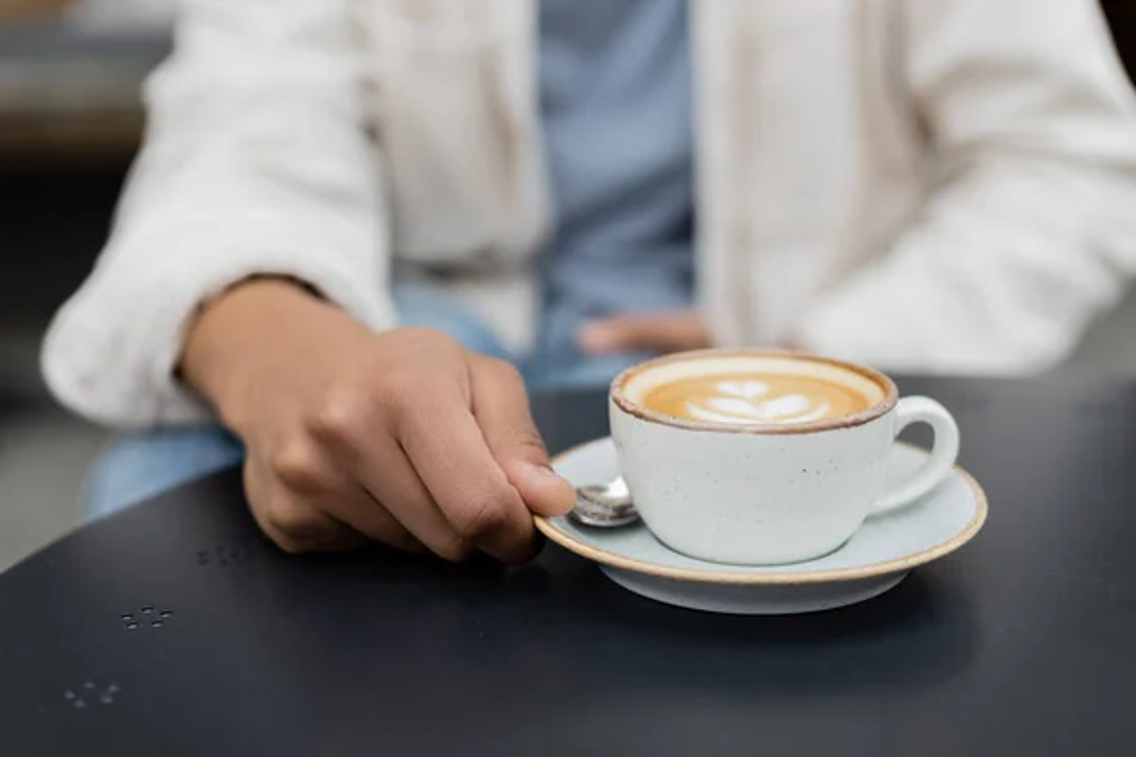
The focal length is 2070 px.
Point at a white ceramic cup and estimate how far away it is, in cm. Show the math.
Position in the image: (769, 460)
Edges: (621, 464), (955, 460)
Size in pixels = √((955 − 621)² + (464 − 460)²) = 334 px
Physical size ≈ 11.5 cm
Depth = focal length × physical size / size in pixels = 2070 × 11.5 / 334 = 71.3 cm
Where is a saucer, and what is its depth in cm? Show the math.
Position in the image: (775, 581)
Edges: (551, 540), (976, 532)
Size in pixels = √((976 − 551)² + (540 − 532)²) = 425 px
Physical size ≈ 14.8 cm
Depth = focal length × physical size / size in pixels = 2070 × 14.8 / 425 = 72.1 cm
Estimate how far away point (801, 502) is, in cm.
70.6
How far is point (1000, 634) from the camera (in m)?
0.702
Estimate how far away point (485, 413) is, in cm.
78.0
